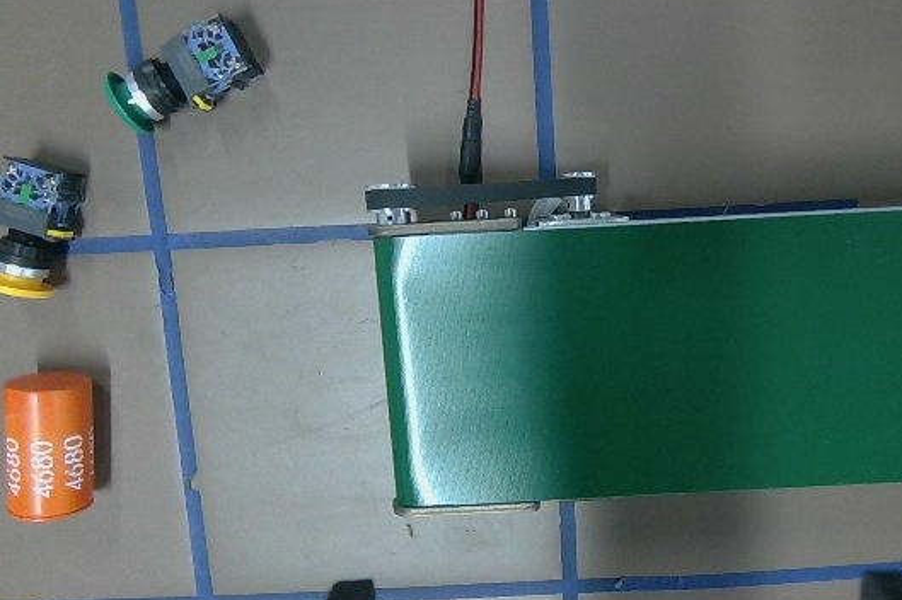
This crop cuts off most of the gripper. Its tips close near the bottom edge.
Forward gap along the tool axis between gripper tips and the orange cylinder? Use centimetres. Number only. 29.8
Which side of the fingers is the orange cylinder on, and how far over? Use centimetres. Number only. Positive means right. -31.0
